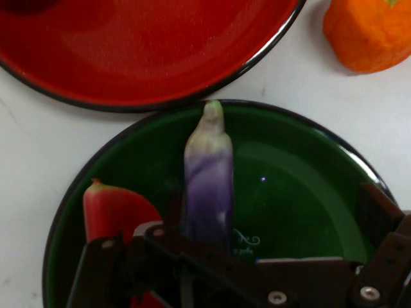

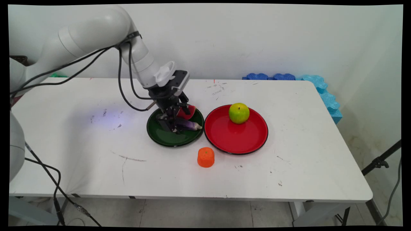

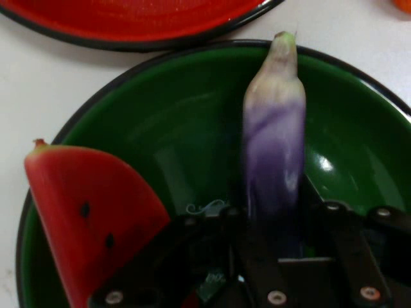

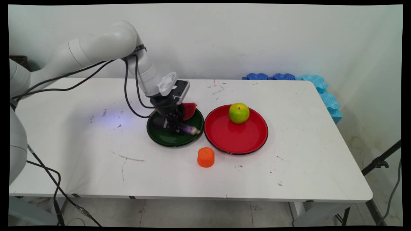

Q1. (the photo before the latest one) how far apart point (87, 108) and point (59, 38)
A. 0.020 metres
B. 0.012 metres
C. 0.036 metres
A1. C.

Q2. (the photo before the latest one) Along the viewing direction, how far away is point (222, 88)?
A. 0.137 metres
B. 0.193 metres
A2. B.

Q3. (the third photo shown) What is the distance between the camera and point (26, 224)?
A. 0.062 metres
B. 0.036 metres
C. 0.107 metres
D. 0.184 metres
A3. D.

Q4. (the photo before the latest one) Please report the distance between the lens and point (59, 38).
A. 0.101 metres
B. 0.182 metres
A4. B.

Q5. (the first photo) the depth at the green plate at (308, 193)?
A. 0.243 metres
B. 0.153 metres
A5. A.

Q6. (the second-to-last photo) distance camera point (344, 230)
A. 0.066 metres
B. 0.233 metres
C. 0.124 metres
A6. C.

